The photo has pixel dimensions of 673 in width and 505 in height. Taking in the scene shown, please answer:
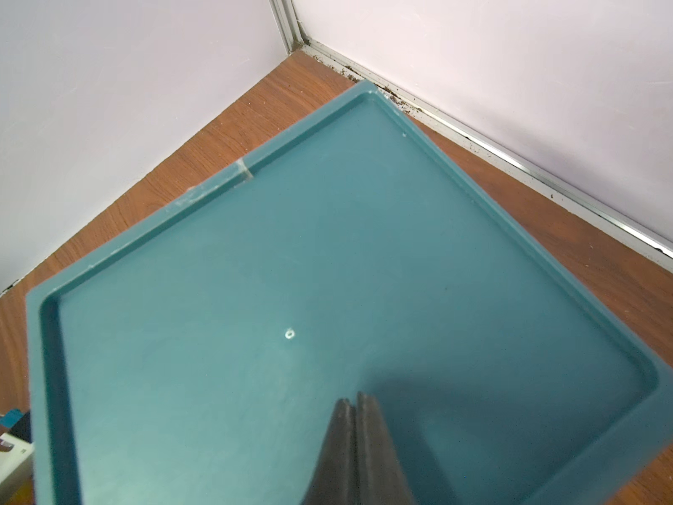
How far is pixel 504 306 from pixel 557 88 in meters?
0.277

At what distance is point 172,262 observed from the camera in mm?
141

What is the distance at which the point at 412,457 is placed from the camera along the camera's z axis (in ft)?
0.322

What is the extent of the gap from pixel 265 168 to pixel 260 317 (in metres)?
0.077

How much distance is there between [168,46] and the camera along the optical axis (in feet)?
1.502

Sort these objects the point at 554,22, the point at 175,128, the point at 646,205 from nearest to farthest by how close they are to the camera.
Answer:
the point at 554,22, the point at 646,205, the point at 175,128

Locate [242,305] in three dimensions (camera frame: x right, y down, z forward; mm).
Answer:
(-42, 22, 128)

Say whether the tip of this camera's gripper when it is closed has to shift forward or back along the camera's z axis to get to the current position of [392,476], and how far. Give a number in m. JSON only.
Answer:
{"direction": "back", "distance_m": 0.033}

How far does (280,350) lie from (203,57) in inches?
22.24

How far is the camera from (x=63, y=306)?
142 mm

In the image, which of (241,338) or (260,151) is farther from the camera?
(260,151)

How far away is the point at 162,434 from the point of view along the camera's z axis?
4.35 inches

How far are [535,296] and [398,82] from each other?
0.401m

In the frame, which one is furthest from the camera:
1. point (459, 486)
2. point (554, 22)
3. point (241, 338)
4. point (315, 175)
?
point (554, 22)

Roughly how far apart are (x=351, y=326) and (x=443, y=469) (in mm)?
55

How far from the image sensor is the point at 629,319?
29.0 centimetres

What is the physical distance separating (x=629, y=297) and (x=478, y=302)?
318 mm

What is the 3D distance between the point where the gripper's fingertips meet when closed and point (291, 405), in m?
0.028

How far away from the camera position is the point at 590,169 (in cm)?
30.4

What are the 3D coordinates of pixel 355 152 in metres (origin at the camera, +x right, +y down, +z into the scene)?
(0.011, -0.050, 0.152)

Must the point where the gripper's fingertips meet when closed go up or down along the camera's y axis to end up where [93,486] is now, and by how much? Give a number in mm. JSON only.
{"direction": "down", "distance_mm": 31}

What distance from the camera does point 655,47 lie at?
20.7 cm

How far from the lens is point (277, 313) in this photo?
0.407ft

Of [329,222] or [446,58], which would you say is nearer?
[329,222]

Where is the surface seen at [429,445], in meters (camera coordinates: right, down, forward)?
(0.033, 0.064, 0.099)

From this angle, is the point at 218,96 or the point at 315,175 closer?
the point at 315,175

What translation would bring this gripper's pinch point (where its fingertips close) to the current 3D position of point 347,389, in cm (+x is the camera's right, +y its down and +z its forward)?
(-0.2, -0.2, 1.4)
